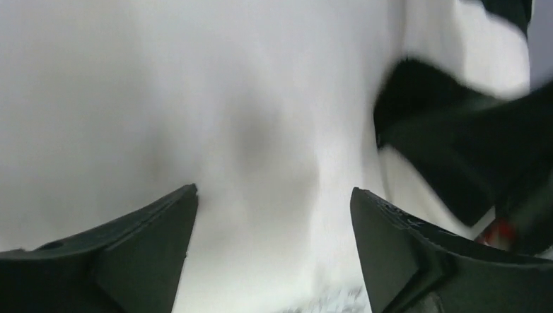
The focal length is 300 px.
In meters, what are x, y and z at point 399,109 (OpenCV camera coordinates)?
(0.081, -0.031, 0.199)

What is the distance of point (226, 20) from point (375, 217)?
0.123 m

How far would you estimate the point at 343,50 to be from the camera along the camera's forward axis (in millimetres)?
190

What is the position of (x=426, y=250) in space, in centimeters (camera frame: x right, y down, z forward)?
(3.8, 2.4, 7.5)

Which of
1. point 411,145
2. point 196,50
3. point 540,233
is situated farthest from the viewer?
point 411,145

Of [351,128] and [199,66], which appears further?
[351,128]

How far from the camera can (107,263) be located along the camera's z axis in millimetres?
72

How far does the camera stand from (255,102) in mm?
170

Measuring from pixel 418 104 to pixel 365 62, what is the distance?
0.043 meters

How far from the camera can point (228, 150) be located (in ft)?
0.548

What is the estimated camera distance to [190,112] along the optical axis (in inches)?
6.15

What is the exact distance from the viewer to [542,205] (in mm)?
123

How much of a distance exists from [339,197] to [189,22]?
5.51 inches

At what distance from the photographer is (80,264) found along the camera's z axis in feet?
0.207

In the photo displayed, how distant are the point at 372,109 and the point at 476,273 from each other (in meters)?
0.164

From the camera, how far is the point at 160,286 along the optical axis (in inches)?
4.13

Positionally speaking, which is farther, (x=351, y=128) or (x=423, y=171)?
(x=351, y=128)

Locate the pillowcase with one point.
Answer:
(488, 52)
